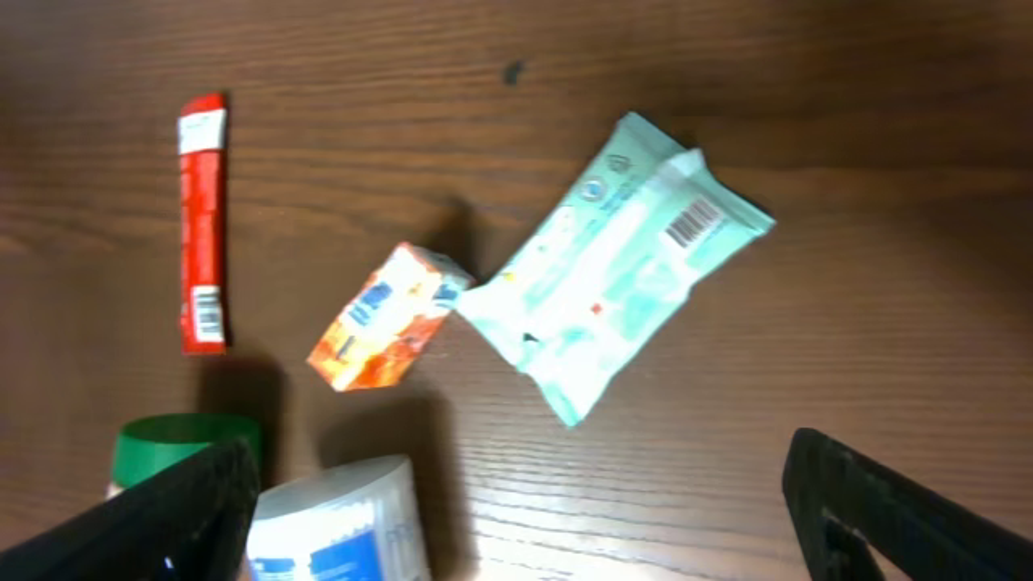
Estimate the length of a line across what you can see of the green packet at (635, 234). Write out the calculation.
Real span ≈ 13.2 cm
Opposite edges: (511, 363), (704, 164)
Apparent span = √((704 - 511)² + (363 - 164)²) = 277 px
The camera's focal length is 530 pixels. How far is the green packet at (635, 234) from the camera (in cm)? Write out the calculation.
Depth = focal length · real span / apparent span = 530 · 13.2 / 277 = 25.3 cm
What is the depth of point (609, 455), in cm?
26.1
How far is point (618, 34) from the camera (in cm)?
27.0
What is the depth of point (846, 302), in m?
0.240
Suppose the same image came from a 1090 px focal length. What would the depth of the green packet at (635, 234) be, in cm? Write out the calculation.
Depth = focal length · real span / apparent span = 1090 · 13.2 / 277 = 51.9 cm
